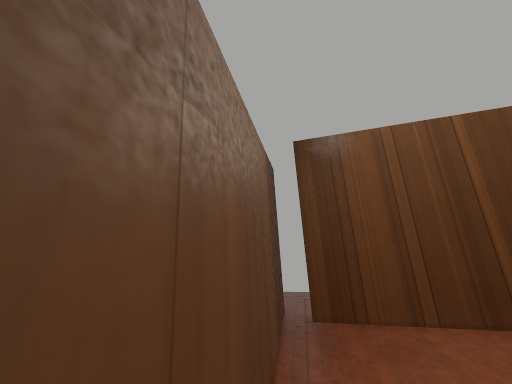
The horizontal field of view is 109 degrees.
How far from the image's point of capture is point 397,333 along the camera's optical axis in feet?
5.90

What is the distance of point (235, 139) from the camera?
108.1 cm

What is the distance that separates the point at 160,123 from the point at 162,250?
0.32 meters

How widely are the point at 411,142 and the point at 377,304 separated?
196.1 centimetres

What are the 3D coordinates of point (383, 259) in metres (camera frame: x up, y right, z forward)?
(-0.769, 1.452, 2.084)

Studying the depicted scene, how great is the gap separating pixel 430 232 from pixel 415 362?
1283mm

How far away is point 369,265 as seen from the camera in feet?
6.90

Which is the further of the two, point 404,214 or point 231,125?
point 404,214

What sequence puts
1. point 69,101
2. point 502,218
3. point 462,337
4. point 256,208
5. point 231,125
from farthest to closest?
point 502,218 → point 462,337 → point 256,208 → point 231,125 → point 69,101

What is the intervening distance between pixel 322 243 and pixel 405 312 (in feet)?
3.43

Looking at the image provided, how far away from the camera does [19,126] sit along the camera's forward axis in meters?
0.22

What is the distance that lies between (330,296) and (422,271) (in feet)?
3.31

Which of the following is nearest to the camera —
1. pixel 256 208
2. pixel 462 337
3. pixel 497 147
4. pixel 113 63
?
pixel 113 63

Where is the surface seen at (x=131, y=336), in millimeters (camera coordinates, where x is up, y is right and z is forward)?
(-263, -227, 333)

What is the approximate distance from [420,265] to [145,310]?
8.688 ft

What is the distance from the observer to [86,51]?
1.014 ft

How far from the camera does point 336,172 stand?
2408mm

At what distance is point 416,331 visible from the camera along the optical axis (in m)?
1.81

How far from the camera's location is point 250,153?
1.43 meters

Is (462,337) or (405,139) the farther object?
(405,139)

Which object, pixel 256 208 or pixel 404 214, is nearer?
pixel 256 208

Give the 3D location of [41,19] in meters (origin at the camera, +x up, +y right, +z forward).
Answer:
(0.240, -0.299, 0.255)

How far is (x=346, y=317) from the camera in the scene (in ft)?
6.73
